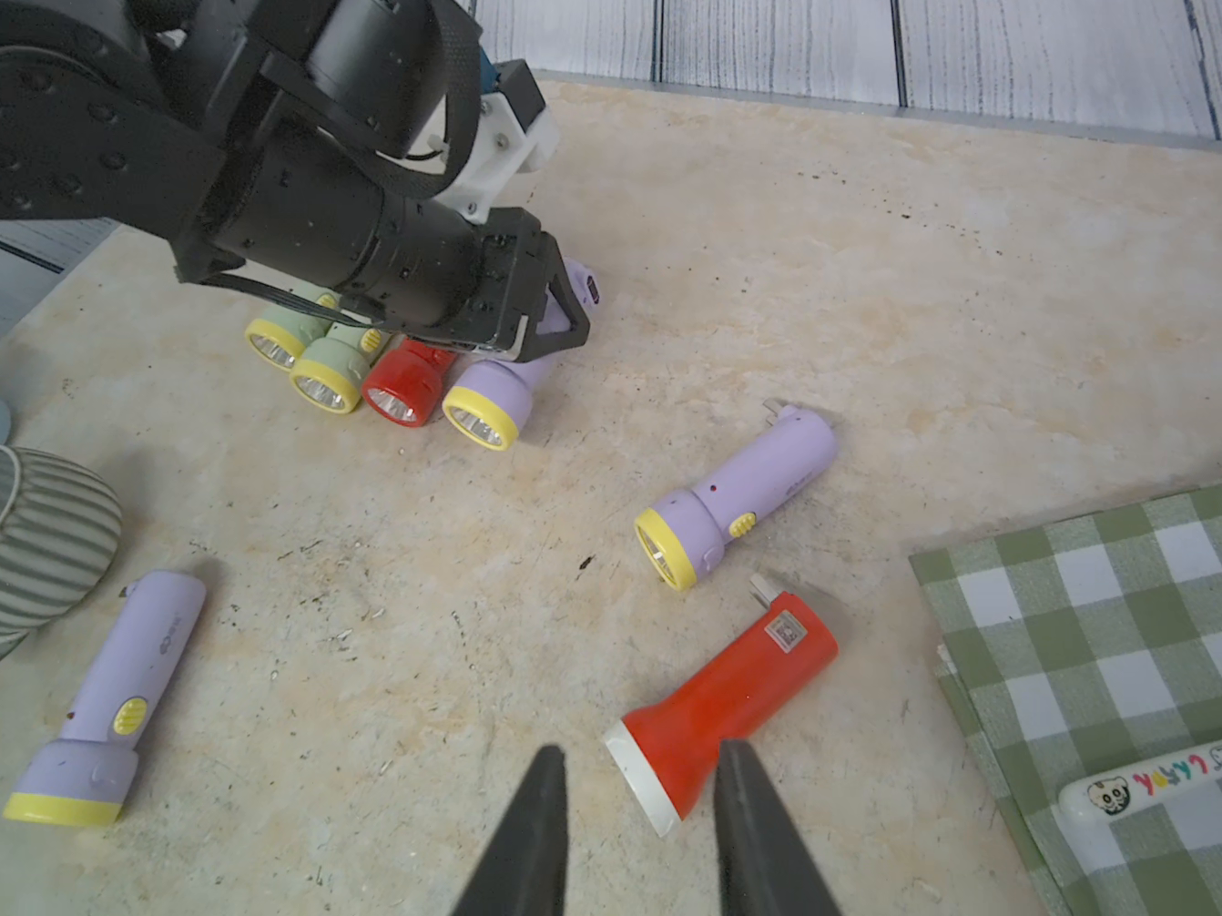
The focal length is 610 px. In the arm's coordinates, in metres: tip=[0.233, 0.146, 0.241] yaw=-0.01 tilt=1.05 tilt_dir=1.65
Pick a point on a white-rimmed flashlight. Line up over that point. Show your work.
White-rimmed flashlight: pixel (720, 706)
Spot straight below the gripper: (721, 810)
Offset right in the image ≈ 0.004 m
Offset up in the image ≈ 0.037 m
Image right, in the arm's axes = (cos(yaw), sin(yaw)) = (cos(-0.01), sin(-0.01)) = (1.000, -0.010)
Image up, in the arm's axes = (-sin(yaw), cos(yaw)) = (0.010, 1.000)
Move = offset right · image right + offset up · image up = 0.004 · (1.000, -0.010) + 0.037 · (0.010, 1.000) = (0.004, 0.037) m
New position = tip + move = (0.233, 0.146) + (0.004, 0.037) = (0.237, 0.183) m
Distance to move = √(0.004² + 0.037²) = 0.037 m
Lined up already (within 0.02 m)? 0.037 ≥ 0.02, so no
